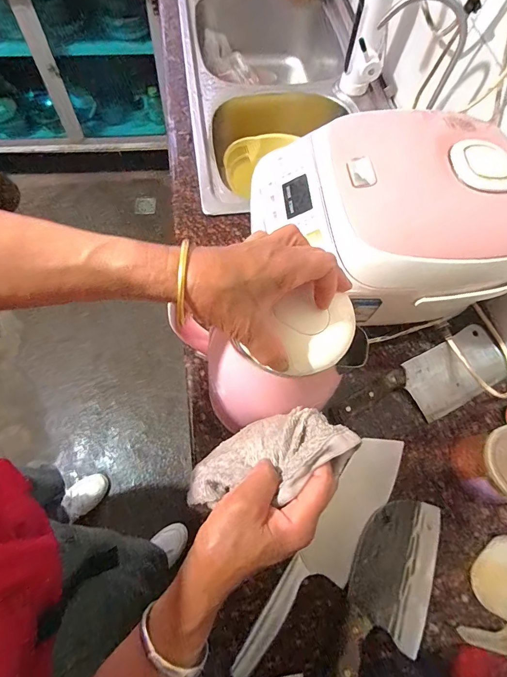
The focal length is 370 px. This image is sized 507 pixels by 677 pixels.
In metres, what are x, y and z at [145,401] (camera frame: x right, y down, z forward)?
(-0.381, 0.220, 1.307)

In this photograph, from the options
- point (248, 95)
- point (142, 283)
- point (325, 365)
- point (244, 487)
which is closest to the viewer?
point (142, 283)

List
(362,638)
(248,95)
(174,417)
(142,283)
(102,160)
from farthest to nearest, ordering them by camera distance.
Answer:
(102,160), (174,417), (248,95), (362,638), (142,283)

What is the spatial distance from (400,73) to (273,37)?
1.663 feet

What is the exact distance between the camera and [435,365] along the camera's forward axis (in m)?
0.554

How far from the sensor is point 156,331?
1400 millimetres

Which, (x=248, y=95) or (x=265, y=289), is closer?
(x=265, y=289)

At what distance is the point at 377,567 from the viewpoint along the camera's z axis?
0.449m

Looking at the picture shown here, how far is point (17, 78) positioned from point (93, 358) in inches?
46.63

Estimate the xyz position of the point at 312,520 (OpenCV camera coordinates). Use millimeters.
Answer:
(40, 125, 261)

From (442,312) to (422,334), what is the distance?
5.8cm

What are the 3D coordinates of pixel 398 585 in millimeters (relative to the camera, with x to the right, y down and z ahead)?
(168, 286, 443)

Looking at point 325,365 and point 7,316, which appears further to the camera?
point 7,316

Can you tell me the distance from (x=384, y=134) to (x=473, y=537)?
0.522 meters

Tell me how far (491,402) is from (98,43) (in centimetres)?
167.5

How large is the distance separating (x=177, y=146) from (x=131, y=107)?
1175mm

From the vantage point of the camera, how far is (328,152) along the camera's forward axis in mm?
470

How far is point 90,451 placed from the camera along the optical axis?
1.232m

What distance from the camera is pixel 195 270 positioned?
232mm

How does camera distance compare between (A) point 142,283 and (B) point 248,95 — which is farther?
(B) point 248,95

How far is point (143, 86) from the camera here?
4.977 feet

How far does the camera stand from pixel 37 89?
150.3 centimetres

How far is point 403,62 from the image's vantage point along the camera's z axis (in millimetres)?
764
